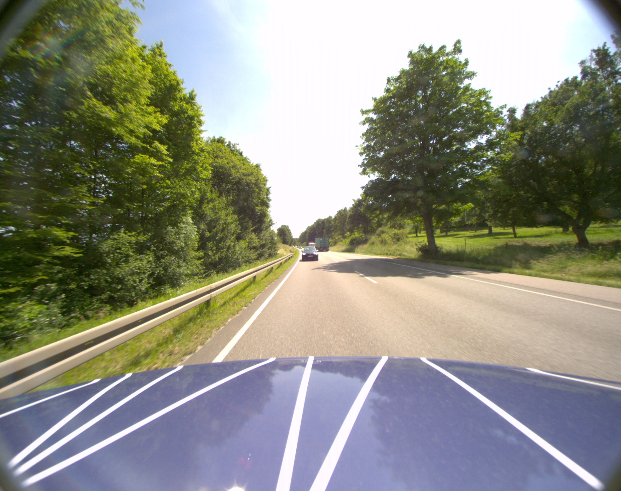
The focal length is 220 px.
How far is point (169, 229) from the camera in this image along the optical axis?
923 cm

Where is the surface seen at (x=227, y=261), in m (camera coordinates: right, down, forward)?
(-5.17, 0.85, 13.38)

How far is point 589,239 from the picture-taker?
2246cm

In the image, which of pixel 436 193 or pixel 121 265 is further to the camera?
pixel 436 193

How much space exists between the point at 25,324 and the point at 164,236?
5051 mm

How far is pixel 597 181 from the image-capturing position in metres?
16.0

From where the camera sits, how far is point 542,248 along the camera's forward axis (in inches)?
875

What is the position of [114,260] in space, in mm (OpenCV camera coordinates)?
(-6491, 415, 7188)

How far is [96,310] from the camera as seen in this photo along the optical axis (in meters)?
6.07

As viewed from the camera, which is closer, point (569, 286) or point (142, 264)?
point (142, 264)

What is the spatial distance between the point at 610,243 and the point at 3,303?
3711 centimetres

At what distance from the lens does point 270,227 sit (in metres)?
22.8

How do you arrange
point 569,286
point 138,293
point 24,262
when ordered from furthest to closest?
point 569,286 → point 138,293 → point 24,262

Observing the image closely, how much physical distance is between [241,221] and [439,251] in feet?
59.8

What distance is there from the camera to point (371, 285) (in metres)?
8.99

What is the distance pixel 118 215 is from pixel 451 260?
2293 cm

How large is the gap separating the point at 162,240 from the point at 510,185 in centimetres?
2730

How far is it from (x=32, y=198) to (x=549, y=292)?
13.9 metres

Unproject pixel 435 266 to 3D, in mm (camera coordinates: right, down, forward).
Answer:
(9385, 1387, 16513)

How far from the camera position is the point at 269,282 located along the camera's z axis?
1002 centimetres

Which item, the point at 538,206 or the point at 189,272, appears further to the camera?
the point at 538,206

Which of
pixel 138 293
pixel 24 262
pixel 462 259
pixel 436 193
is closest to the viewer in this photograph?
pixel 24 262

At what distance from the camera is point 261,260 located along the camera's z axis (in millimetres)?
20396
